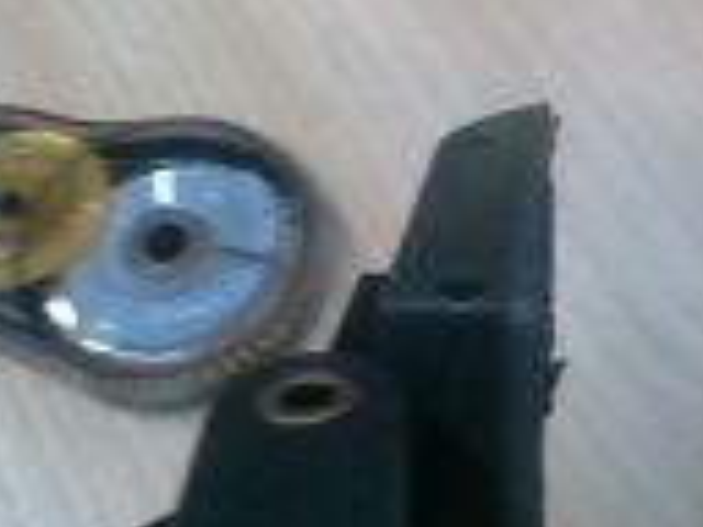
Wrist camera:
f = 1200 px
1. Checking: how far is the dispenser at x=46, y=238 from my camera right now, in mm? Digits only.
205
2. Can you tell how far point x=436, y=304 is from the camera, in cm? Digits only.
7.6
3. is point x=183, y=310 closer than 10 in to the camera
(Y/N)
Y
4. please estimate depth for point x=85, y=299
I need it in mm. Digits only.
201
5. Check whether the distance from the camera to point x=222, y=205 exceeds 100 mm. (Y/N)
Y
